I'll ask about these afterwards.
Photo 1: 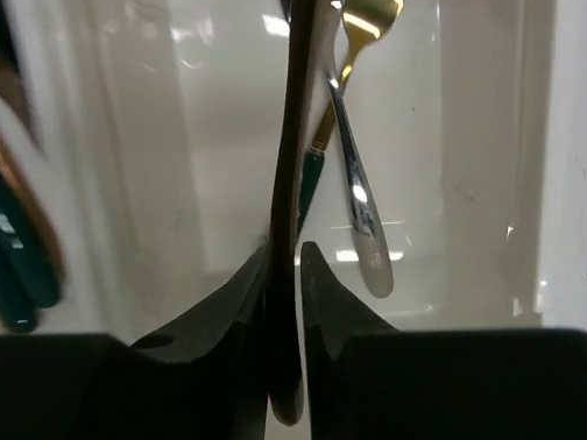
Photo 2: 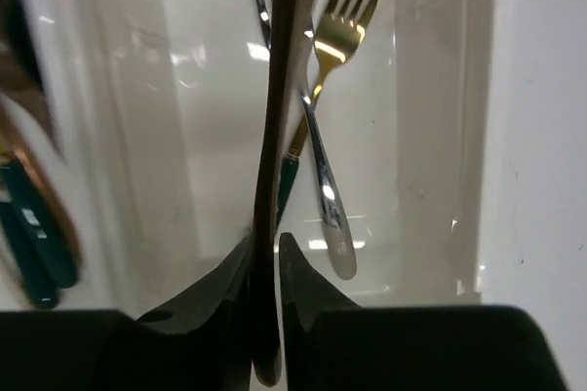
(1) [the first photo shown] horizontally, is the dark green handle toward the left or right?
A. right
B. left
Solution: B. left
